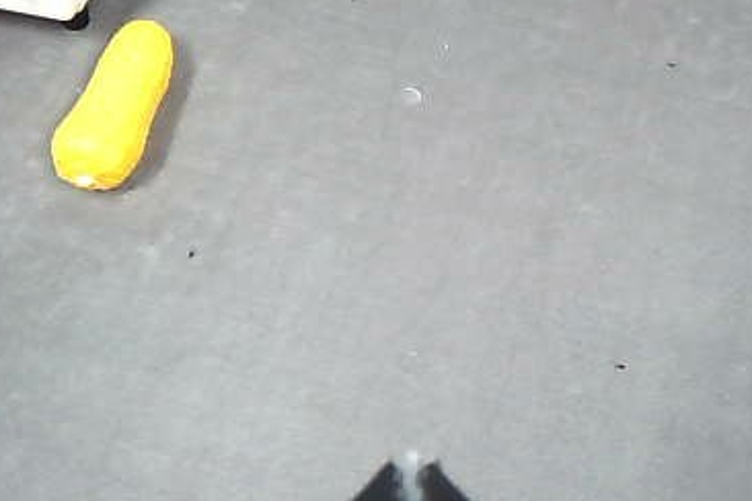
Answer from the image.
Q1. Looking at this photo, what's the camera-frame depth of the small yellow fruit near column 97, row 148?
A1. 51.5 centimetres

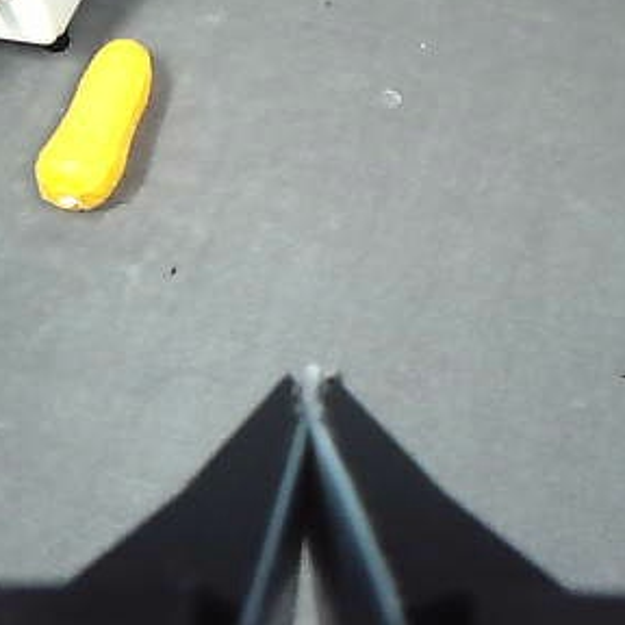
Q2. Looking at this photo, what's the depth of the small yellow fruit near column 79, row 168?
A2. 54.5 centimetres

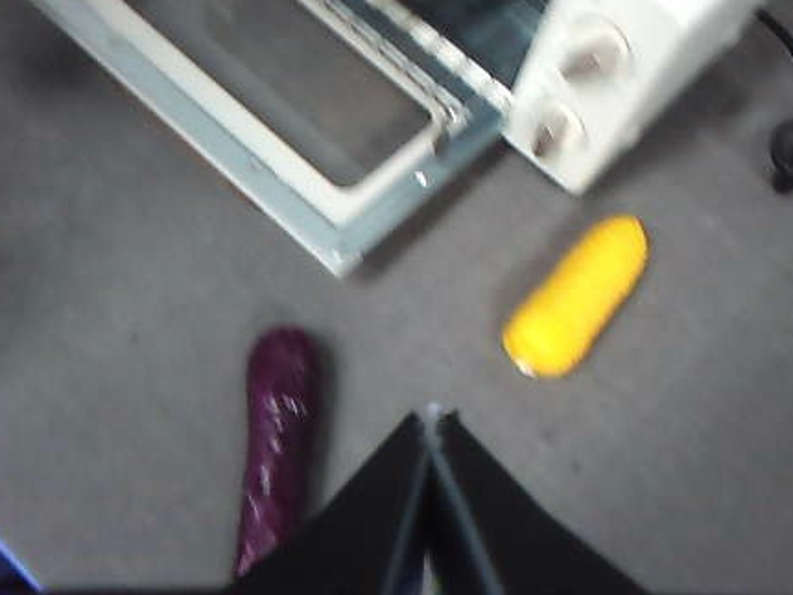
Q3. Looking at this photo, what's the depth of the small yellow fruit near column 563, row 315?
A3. 50.1 centimetres

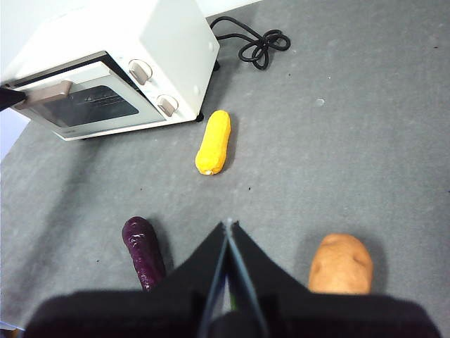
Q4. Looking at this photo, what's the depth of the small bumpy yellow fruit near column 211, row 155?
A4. 49.3 centimetres

